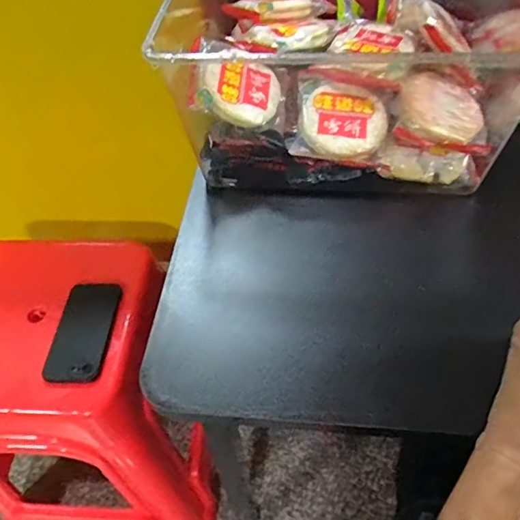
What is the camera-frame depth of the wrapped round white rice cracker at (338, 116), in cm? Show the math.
Edges: (297, 118), (389, 118)
True size across the view ≈ 8.1 cm
Size in pixels = 389 - 297 = 92 px
Focal length ≈ 500 px
Distance = focal length * true size / size in pixels = 500 * 8.1 / 92 = 44.0 cm
